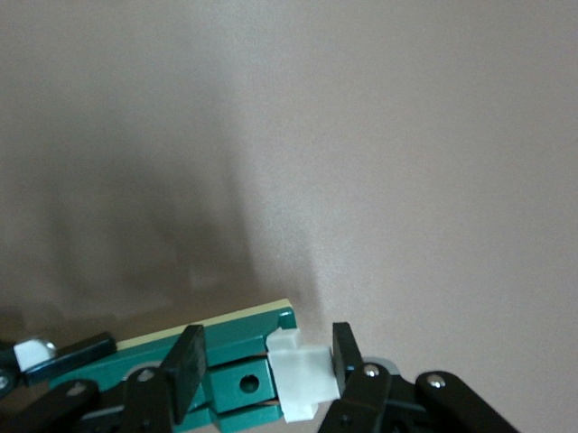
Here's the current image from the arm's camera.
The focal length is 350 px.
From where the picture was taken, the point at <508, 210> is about 23 cm away.
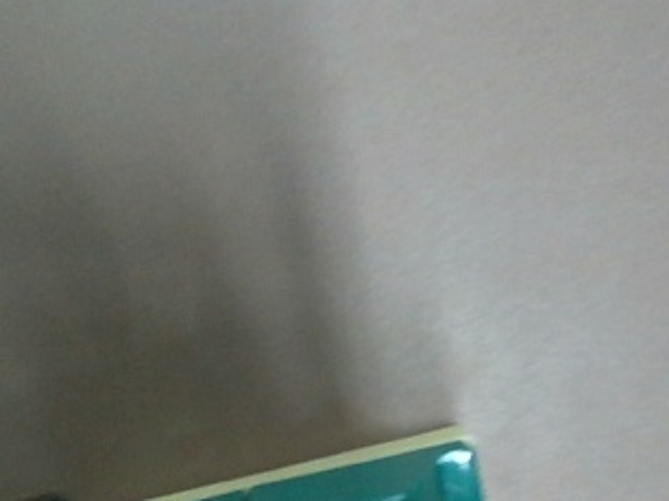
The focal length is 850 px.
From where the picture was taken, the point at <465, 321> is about 21 cm away.
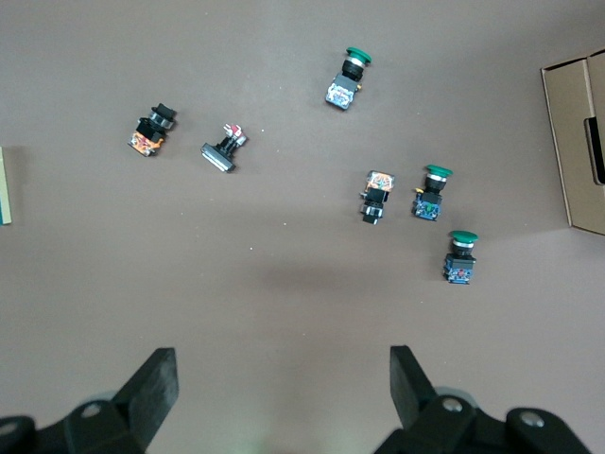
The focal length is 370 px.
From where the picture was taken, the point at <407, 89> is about 53 cm away.
